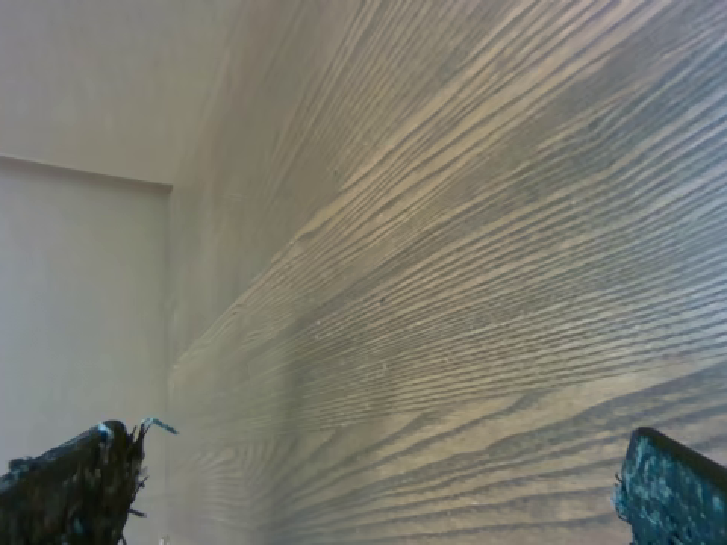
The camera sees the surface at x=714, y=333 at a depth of 14.0 cm.
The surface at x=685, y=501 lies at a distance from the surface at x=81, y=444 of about 9.7 cm.
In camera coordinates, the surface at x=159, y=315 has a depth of 99.3 cm.
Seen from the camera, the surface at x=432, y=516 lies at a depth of 24.9 cm.
